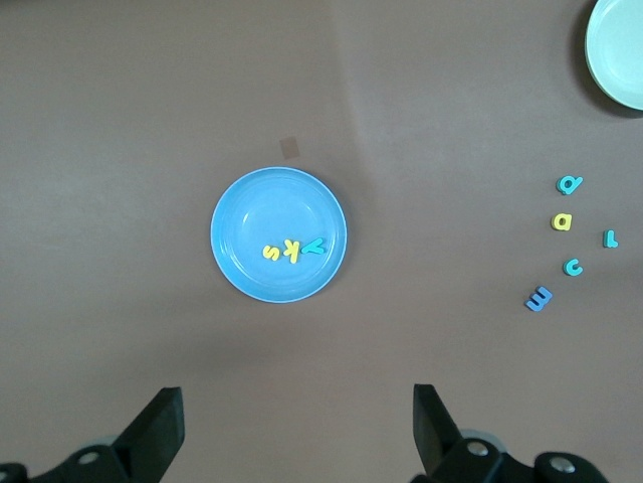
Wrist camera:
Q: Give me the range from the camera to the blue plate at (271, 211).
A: ~23.0 inches
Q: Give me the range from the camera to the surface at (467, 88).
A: ~22.1 inches
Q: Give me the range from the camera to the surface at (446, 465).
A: ~3.9 inches
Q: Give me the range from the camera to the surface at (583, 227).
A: ~22.8 inches
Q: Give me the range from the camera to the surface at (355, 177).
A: ~22.8 inches
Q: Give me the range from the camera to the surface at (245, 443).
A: ~24.7 inches
